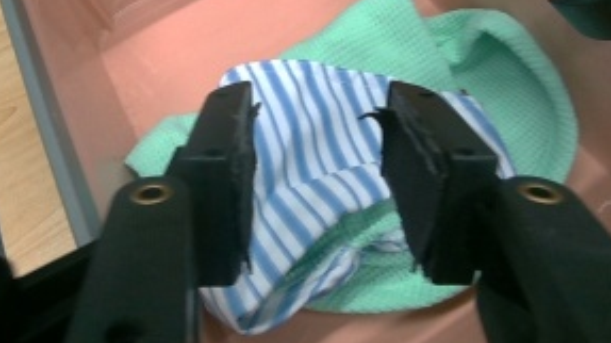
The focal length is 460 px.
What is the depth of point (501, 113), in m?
0.214
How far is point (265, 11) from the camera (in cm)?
26.6
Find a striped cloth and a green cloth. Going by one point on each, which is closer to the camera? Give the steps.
Striped cloth: pixel (320, 184), depth ~ 17.6 cm
Green cloth: pixel (467, 50), depth ~ 21.7 cm
Depths: 17.6 < 21.7
Closer to the camera: striped cloth
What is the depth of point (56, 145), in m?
0.139
